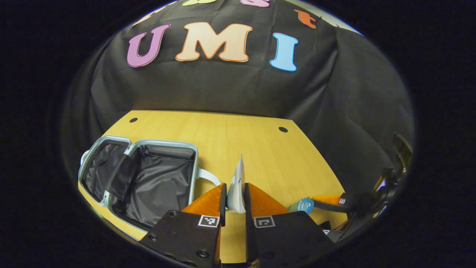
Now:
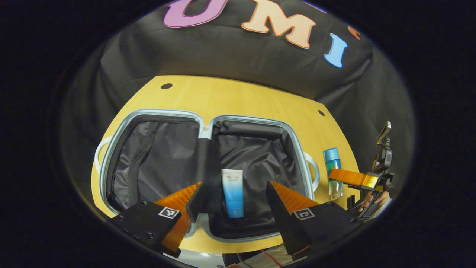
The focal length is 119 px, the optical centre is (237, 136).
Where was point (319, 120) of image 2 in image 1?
[276, 137]
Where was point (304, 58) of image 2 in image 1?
[246, 73]
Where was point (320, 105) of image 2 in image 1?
[286, 121]
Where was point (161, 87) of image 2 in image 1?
[130, 120]
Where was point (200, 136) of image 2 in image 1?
[124, 152]
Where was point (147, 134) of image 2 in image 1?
[107, 152]
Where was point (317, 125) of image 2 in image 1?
[269, 143]
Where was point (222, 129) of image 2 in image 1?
[146, 151]
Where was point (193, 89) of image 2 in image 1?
[149, 121]
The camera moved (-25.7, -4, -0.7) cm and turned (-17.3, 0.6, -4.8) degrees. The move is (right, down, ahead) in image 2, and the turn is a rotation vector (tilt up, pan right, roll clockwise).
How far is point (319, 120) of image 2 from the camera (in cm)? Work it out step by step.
Match in image 1: (276, 137)
Lens distortion: too large to triangulate
Depth by eye ≈ 52.3 cm
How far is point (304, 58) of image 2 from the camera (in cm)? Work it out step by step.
Match in image 1: (246, 73)
Lens distortion: too large to triangulate
Depth by eye ≈ 39.9 cm
